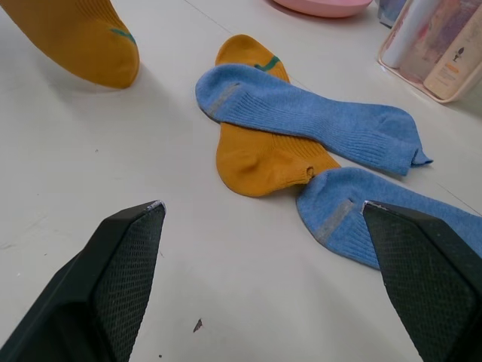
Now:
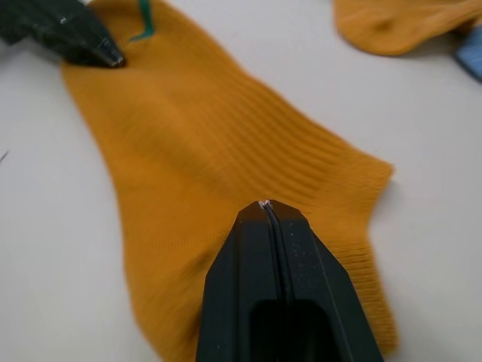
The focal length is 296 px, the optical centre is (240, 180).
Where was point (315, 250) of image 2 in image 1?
on the gripper
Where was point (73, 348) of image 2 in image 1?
out of view
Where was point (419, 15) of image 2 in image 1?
[277, 161]
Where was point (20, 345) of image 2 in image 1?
out of view
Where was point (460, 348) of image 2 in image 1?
out of view
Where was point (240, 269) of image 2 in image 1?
on the gripper
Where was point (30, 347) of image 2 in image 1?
out of view
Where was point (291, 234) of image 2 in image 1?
on the gripper
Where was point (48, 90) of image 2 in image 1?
out of view
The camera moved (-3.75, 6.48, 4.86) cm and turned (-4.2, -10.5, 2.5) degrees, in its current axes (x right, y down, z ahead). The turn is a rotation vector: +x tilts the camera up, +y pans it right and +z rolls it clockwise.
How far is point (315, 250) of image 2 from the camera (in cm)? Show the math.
In image 1: it moves with the camera, so can't triangulate
Depth by eye ~ 6.8 cm
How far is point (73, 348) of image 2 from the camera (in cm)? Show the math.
In image 1: out of view, so can't triangulate
Depth by eye ~ 8.5 cm
